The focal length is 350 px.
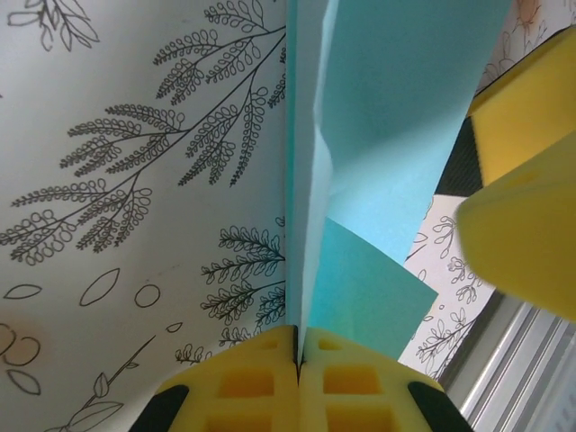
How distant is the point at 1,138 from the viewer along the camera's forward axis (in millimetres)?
71

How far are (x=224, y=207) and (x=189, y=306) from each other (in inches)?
1.13

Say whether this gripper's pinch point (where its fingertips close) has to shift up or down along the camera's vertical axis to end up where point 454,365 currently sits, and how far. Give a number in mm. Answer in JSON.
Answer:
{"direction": "down", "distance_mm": 41}

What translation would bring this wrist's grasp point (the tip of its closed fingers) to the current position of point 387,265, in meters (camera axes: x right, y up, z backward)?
(0.026, 0.020, -0.007)

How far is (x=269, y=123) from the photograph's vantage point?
101mm

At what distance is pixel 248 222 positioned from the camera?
10.2 cm

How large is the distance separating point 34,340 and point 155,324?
0.085 feet

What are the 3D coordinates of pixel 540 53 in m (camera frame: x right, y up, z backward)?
(0.082, 0.053, -0.114)

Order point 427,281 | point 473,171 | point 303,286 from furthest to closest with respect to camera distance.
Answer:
point 427,281 → point 473,171 → point 303,286

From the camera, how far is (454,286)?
0.156 meters

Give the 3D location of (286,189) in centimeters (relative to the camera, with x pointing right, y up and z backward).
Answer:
(-0.1, 0.8, -10.6)

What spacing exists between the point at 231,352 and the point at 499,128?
10.8cm

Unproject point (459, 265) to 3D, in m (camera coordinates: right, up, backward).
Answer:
(0.075, -0.022, -0.156)

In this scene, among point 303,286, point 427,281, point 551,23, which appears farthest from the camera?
point 551,23

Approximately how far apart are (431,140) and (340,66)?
1.48 inches

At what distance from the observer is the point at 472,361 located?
0.180m

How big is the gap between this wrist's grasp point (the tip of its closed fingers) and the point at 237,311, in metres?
0.021

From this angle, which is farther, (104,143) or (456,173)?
(456,173)

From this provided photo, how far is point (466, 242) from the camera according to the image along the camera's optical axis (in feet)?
0.216

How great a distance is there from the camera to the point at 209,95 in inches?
3.60

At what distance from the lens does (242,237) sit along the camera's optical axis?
101 mm

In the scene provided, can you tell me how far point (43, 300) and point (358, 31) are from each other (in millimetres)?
103

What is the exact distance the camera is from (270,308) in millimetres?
109

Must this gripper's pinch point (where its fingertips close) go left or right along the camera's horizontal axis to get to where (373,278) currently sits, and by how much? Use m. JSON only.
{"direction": "right", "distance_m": 0.022}

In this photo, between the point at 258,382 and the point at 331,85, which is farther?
the point at 331,85

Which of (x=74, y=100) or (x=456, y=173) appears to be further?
(x=456, y=173)

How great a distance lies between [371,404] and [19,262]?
0.077 m
